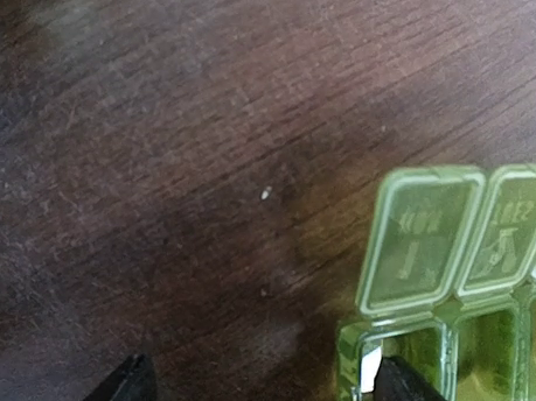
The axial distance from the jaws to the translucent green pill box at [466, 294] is 9 mm.
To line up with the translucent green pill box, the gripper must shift right.
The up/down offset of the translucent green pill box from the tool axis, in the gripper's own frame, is 19 mm up.
